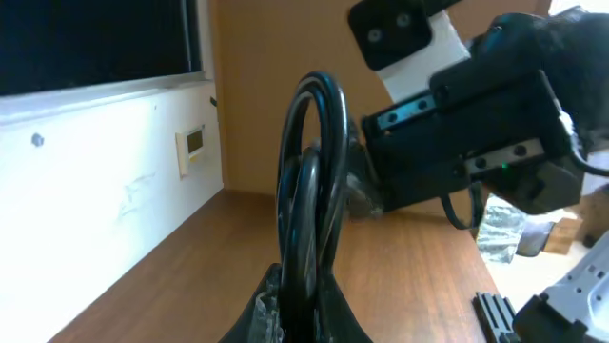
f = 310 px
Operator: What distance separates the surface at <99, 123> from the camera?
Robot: 574 mm.
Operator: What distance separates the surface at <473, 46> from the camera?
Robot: 185 mm.
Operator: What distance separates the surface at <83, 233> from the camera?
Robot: 564 mm.
